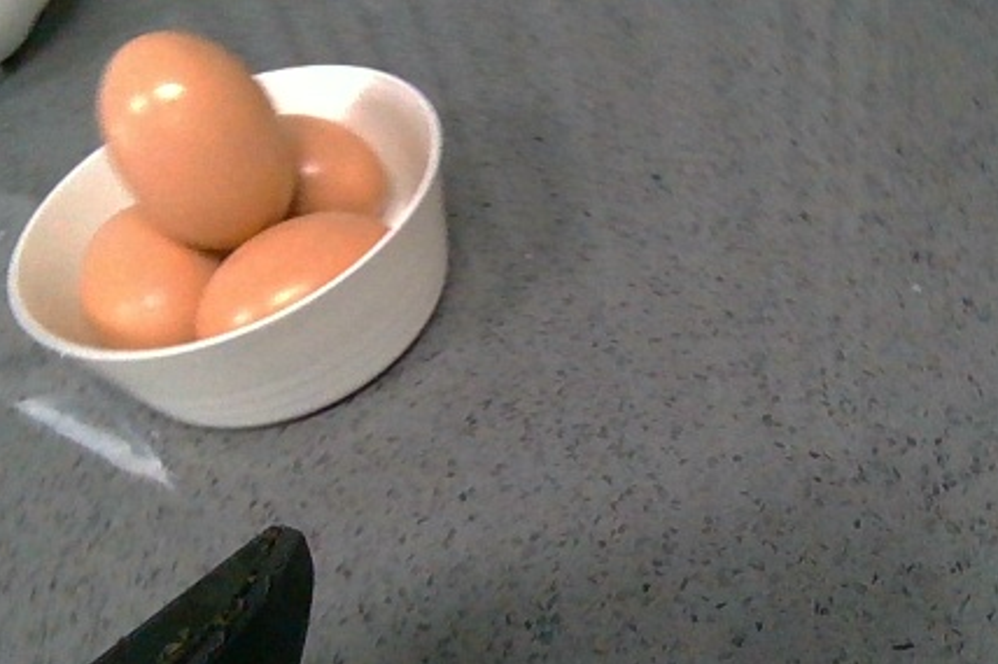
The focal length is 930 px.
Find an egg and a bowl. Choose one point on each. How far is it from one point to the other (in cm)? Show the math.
Egg: at (197, 140), depth: about 22.4 cm
Bowl: at (294, 362), depth: about 22.7 cm
Offset across the image: about 5.9 cm
Depth offset = 22.7 - 22.4 = 0.3 cm
Straight-line distance = sqrt(offset across the image^2 + depth offset^2) = sqrt(5.9^2 + 0.3^2) = 5.9 cm
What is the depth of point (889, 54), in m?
0.311
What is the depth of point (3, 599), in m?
0.231
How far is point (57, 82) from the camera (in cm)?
42.7
